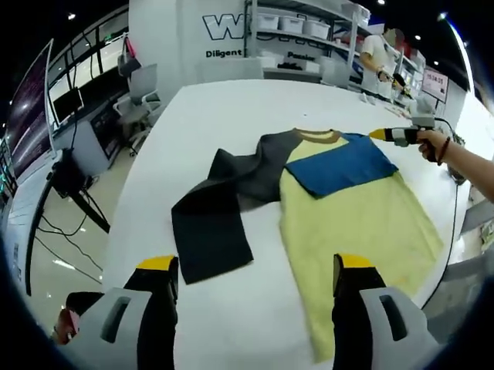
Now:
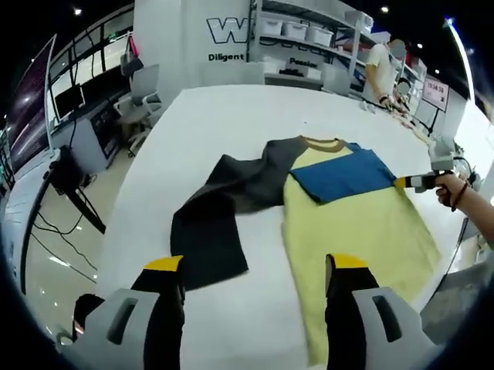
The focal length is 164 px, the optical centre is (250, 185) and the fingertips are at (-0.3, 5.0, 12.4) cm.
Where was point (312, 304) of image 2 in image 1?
[314, 300]
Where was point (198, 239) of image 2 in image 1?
[199, 234]
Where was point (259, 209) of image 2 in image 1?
[256, 206]
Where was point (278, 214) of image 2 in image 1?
[275, 210]
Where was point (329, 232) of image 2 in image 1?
[328, 226]
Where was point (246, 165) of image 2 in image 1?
[241, 160]
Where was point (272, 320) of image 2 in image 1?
[273, 316]
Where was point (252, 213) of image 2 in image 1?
[249, 210]
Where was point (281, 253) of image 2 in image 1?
[280, 251]
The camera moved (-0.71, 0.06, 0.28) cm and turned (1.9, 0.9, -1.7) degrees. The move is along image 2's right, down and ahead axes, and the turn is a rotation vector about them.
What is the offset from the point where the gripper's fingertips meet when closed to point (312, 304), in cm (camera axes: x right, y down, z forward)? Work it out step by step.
In image 1: (314, 300)
Lens distortion: too large to triangulate
Depth by eye ~ 14.2 cm
Right of the camera ~ 7.2 cm
Down from the camera ~ 13.8 cm
From the fingertips = (right, down, depth) - fingertips = (7.2, 13.8, 14.2) - (-0.3, 5.0, 12.4) = (7.5, 8.8, 1.8) cm
Is that point where the fingertips would close? no
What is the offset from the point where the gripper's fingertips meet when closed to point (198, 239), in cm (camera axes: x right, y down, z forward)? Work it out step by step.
In image 1: (199, 234)
Lens distortion: small
With the camera's turn undone = (199, 234) rotated by (-1.9, -0.9, 1.7) degrees = (194, 239)
Parallax in x = 194 - 198 = -4 px, too small to triangulate
Depth by eye ~ 19.8 cm
Right of the camera ~ -6.8 cm
Down from the camera ~ 7.1 cm
From the fingertips = (right, down, depth) - fingertips = (-6.8, 7.1, 19.8) - (-0.3, 5.0, 12.4) = (-6.5, 2.1, 7.4) cm
Is that point where the fingertips would close? no
